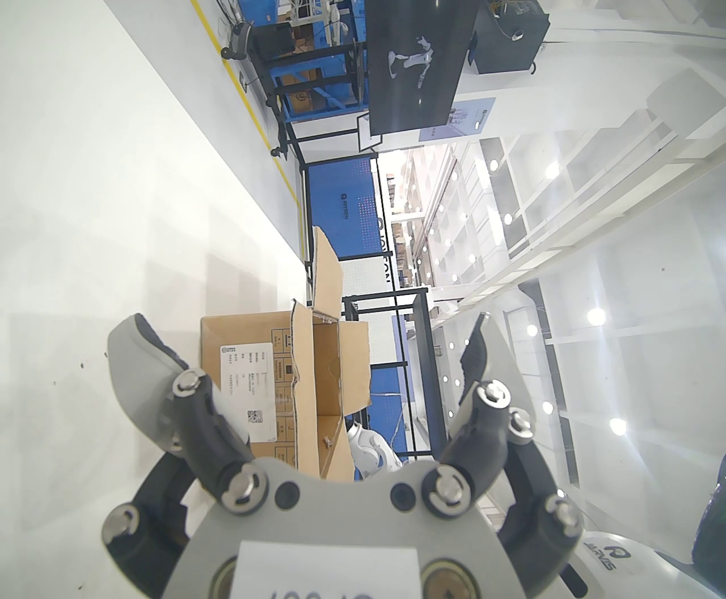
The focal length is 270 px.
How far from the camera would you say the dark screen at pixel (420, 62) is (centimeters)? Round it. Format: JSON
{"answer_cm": 219}
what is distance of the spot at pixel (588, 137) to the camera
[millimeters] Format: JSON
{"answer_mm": 3576}
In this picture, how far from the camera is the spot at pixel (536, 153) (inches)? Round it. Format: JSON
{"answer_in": 164}
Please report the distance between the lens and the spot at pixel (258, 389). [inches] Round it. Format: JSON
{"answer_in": 14}
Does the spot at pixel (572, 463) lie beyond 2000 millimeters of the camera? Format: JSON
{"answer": true}
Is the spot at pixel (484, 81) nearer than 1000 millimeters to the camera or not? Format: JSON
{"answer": false}
